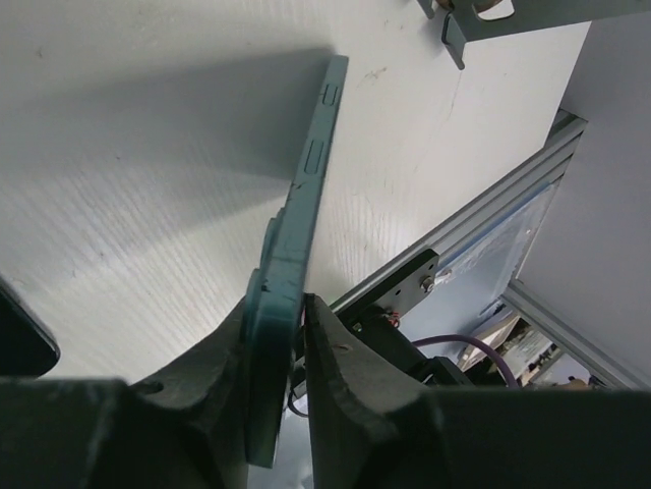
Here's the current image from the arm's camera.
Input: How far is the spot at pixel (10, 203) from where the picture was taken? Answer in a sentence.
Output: The distance between the lens and the spot at pixel (10, 203) is 0.137m.
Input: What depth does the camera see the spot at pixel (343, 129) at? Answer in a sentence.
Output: The spot at pixel (343, 129) is at a depth of 0.226m.
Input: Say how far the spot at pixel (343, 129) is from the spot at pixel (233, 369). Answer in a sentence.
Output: The spot at pixel (233, 369) lies at a distance from the spot at pixel (343, 129) of about 0.167m.
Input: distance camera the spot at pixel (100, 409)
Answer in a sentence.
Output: The z-distance from the camera to the spot at pixel (100, 409) is 0.031m.
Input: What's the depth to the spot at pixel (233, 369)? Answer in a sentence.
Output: Relative to the camera, the spot at pixel (233, 369) sits at a depth of 0.083m.
